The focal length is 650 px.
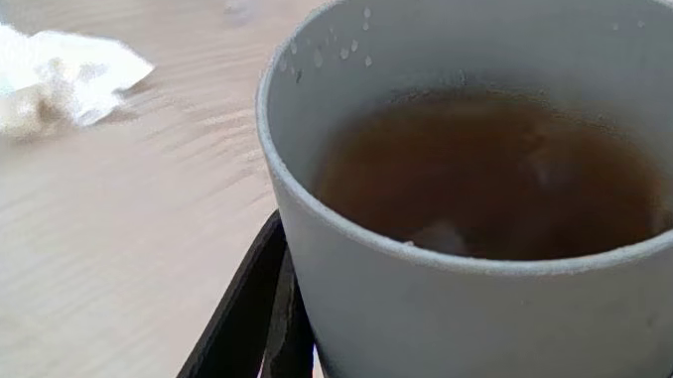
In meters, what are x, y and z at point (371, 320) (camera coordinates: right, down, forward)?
(0.004, 0.014, 0.070)

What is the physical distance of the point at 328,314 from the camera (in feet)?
0.254

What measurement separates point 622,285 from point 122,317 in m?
0.261

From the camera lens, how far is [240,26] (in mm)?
548

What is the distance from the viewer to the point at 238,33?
21.15 inches

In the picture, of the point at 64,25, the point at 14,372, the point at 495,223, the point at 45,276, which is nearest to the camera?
the point at 495,223

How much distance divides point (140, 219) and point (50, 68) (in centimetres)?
12.3

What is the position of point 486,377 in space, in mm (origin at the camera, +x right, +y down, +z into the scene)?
(16, 20, 67)

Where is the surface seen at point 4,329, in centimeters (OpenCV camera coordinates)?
(-13.6, 5.9, 28.3)

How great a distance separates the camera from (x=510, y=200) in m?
0.123

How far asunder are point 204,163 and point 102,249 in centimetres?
8.4

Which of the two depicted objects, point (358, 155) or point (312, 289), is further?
point (358, 155)

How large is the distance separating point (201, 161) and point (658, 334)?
1.117 ft

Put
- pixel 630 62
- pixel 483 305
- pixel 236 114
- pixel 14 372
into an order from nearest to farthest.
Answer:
1. pixel 483 305
2. pixel 630 62
3. pixel 14 372
4. pixel 236 114

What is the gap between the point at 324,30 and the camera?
0.319ft

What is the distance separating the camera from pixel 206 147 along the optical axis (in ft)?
1.311

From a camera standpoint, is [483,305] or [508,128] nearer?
[483,305]

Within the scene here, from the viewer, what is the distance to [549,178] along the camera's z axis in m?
0.118

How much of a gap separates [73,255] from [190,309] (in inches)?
2.76

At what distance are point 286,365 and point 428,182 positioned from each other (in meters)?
0.051

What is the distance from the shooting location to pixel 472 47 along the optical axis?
0.367 ft

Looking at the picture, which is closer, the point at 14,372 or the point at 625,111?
the point at 625,111

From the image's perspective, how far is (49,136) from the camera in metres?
0.410
